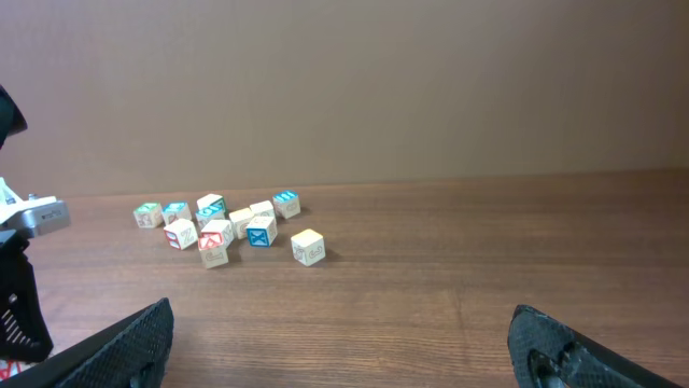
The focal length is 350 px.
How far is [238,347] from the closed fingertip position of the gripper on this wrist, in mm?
265

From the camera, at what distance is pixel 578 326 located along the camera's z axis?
1.002 feet

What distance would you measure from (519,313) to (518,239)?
1.253ft

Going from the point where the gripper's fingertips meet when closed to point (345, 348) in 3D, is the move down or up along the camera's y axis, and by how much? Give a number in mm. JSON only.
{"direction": "down", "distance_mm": 102}

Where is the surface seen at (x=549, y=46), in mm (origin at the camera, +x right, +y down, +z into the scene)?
(305, -213, 507)

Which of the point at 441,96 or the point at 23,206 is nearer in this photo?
the point at 23,206

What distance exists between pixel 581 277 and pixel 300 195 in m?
0.41

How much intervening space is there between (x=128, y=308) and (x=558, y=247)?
493 mm

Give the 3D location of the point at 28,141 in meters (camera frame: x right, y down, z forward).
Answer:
(-0.602, -0.098, 0.665)

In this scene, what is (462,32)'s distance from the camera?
51.0 cm

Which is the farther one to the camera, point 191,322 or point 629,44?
point 629,44

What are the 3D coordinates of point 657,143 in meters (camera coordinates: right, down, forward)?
(0.507, -0.078, 0.555)

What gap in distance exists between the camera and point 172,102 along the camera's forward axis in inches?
23.67

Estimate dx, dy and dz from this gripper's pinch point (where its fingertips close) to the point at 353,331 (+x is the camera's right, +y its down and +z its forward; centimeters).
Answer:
(1.2, 9.4, 22.8)

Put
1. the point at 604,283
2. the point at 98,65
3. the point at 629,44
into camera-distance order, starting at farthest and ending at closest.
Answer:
the point at 98,65
the point at 629,44
the point at 604,283

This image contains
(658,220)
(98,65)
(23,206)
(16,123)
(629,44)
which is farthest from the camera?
(98,65)

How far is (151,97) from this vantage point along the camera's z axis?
23.67 inches

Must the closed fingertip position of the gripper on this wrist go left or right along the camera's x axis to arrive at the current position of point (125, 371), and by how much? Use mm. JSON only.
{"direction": "left", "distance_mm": 47}

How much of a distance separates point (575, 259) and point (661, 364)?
13.4 cm

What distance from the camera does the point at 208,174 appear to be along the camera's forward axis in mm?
661

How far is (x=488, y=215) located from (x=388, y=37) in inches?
11.79

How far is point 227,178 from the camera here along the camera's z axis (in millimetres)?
660

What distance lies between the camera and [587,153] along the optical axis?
57.3cm

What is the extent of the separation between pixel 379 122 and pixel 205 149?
31.9 cm

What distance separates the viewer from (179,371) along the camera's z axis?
0.30m

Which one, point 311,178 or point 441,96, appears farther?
point 311,178

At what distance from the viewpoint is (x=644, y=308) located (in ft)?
1.04
